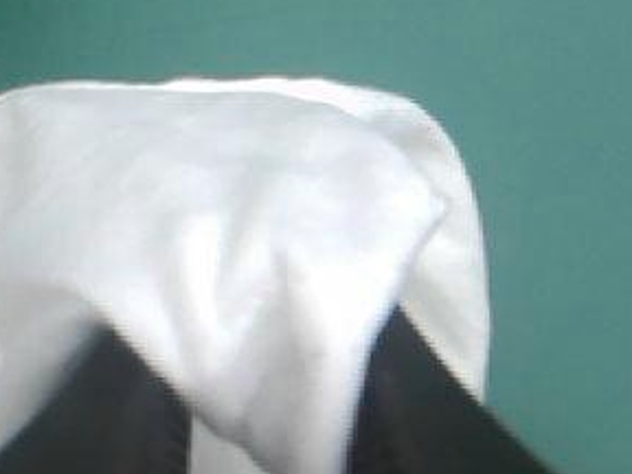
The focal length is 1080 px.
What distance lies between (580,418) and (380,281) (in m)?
0.114

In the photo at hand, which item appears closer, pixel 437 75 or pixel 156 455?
pixel 156 455

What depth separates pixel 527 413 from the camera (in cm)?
21.7

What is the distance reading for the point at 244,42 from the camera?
0.736ft

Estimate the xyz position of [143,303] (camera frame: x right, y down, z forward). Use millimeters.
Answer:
(-18, 7, 112)

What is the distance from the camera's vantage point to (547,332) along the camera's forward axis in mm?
219

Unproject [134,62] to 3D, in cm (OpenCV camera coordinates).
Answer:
(-3.8, -3.6, 22.3)

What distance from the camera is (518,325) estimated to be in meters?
0.219

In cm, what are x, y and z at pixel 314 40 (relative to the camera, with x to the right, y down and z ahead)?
(0.0, -4.1, 22.5)

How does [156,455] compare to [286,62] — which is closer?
[156,455]

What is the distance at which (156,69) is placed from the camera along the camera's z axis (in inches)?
8.80

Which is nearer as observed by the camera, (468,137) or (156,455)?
(156,455)

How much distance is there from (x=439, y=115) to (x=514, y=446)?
0.457 ft

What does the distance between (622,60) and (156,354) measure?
154 mm

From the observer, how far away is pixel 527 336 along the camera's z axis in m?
0.219

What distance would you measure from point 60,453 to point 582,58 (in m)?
0.168

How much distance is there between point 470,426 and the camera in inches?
3.63

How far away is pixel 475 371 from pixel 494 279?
18mm

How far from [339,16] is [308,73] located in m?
0.014

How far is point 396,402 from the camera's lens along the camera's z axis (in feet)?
0.312

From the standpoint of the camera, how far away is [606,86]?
0.738 feet
